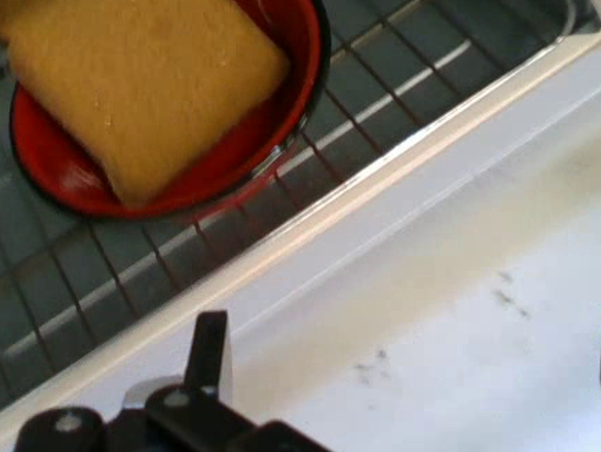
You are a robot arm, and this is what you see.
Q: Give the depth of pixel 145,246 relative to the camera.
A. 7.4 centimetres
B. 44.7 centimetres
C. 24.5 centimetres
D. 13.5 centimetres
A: B.
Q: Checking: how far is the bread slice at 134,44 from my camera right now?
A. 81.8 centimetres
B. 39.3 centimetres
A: B.
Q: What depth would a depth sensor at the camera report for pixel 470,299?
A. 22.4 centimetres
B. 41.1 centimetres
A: B.
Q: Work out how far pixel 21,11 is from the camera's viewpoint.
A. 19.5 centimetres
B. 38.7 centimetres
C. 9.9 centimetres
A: B.
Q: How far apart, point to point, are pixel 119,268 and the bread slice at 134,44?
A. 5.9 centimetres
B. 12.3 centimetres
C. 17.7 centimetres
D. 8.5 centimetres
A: B.
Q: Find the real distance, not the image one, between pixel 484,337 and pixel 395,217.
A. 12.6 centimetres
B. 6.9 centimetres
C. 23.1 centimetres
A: B.
